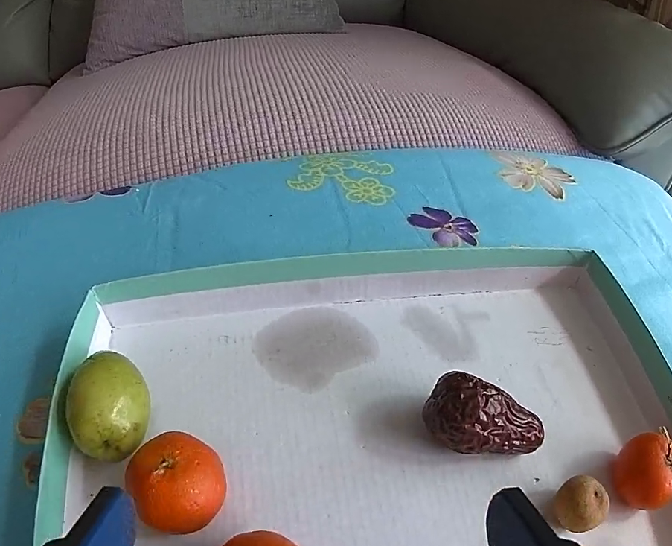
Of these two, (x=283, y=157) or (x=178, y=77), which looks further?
(x=178, y=77)

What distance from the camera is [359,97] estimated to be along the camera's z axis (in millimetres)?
459

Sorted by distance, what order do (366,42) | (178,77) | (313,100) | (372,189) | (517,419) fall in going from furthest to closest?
(366,42), (178,77), (313,100), (372,189), (517,419)

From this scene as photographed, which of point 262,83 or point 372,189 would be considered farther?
point 262,83

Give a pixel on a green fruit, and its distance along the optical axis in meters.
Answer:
(107,404), 0.155 meters

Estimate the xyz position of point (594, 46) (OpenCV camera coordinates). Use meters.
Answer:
(0.338, -0.318, 0.482)

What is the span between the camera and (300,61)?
20.80 inches

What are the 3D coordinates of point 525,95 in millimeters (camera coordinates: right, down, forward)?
(244, -240, 529)

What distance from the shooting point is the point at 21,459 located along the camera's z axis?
16.6 cm

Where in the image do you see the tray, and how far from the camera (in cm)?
[347, 267], 23.6 cm

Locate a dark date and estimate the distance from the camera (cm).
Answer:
(481,413), 16.8 cm

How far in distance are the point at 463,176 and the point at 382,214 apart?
0.095 metres

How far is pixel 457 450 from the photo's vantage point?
0.175 meters

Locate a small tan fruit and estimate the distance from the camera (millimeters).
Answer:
(582, 504), 146 millimeters

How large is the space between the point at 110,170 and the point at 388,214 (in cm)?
25.2

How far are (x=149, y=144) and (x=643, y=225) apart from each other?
449 millimetres

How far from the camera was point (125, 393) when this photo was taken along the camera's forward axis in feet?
0.531

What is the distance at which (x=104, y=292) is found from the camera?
21.3 cm

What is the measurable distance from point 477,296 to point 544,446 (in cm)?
9.7

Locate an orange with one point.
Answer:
[177, 481]

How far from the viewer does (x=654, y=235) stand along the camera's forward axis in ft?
1.083

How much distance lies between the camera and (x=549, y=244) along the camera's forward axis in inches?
11.99
